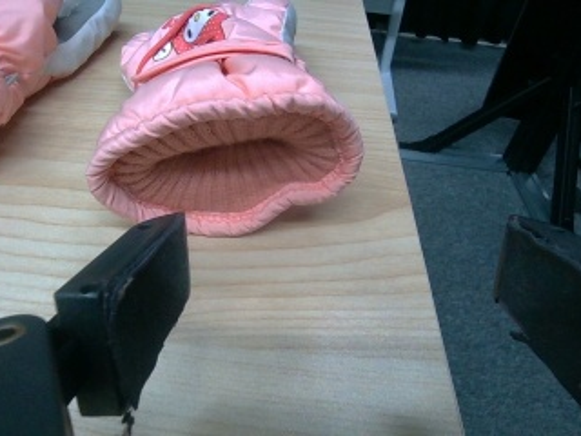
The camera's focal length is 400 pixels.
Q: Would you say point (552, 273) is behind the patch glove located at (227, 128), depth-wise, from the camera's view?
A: no
